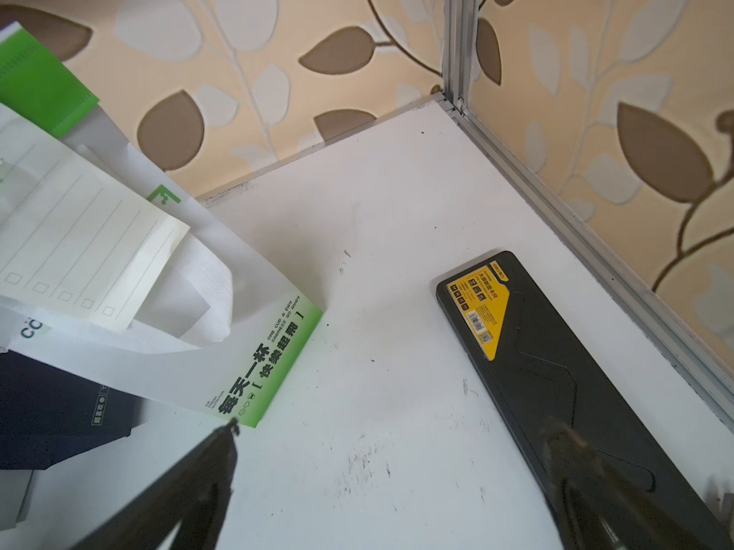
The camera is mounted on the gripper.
- Tell me whether pixel (495, 454) is closer to the camera than pixel (147, 461). Answer yes or no.
- yes
- does pixel (555, 369) exceed 10 cm in distance from the camera
Answer yes or no.
- yes
- Estimate depth: pixel (556, 526). I need it in cm.
- approx. 23 cm
- Which of pixel (500, 434) or pixel (153, 393) is the shorter distance from the camera?
- pixel (153, 393)
